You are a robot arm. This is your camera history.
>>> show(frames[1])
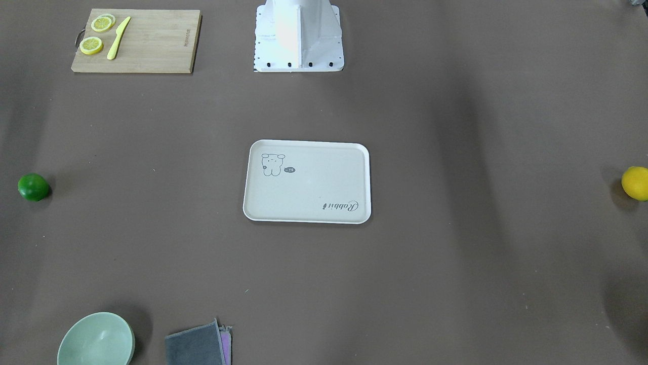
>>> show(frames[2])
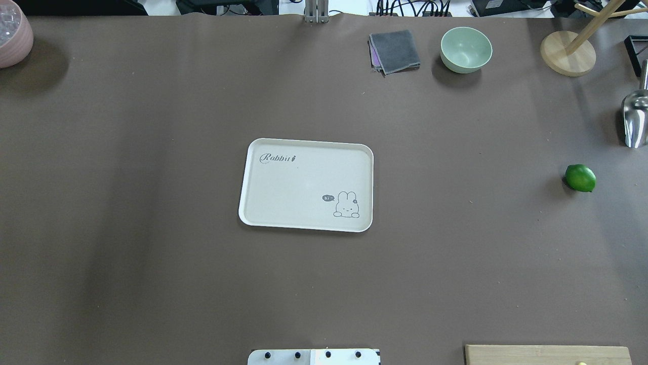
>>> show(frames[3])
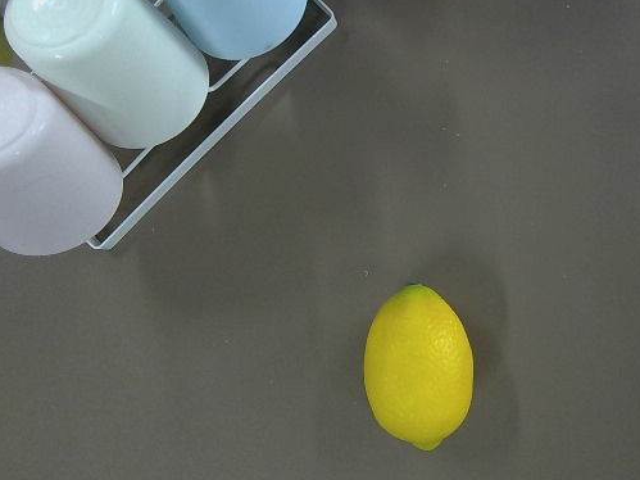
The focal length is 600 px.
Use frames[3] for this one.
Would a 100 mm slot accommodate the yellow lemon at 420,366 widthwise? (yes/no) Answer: yes
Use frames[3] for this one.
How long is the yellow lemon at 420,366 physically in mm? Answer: 93 mm
